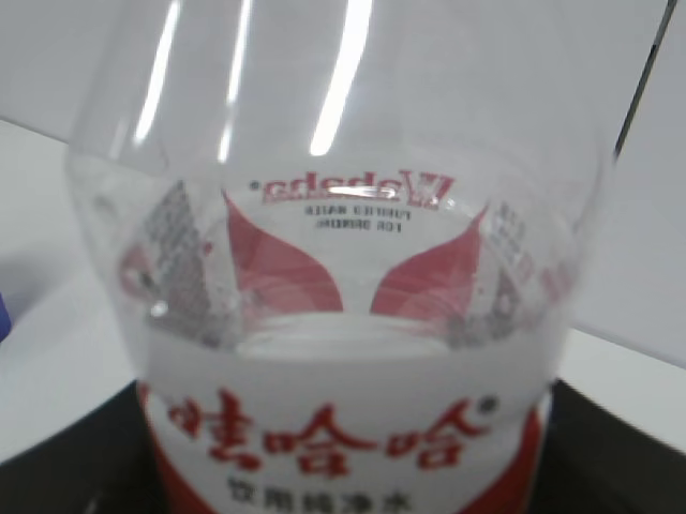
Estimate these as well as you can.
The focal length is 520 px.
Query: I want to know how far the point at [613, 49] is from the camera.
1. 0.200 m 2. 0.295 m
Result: 2
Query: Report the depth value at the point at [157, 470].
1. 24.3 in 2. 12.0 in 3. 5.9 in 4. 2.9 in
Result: 4
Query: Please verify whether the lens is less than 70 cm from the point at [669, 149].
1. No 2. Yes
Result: 2
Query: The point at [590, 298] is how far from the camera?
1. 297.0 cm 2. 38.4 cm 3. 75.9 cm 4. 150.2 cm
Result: 2
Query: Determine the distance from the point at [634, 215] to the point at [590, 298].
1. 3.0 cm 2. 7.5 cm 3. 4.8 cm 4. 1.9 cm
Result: 2
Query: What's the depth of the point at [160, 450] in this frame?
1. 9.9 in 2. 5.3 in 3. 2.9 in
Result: 3
